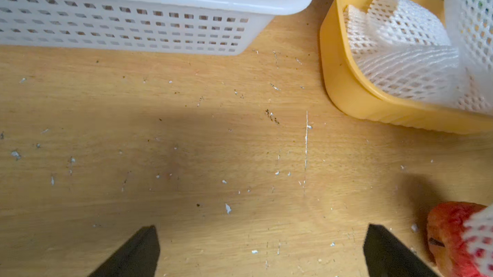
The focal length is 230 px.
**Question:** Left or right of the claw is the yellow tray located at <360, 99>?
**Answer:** Should be right.

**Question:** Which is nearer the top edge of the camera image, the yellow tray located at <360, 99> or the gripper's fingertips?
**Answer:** The yellow tray located at <360, 99> is closer to the top edge than the gripper's fingertips.

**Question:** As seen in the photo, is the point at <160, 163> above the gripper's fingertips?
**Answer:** Yes.

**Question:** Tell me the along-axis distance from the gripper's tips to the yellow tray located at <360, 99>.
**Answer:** Still 15.1 centimetres.

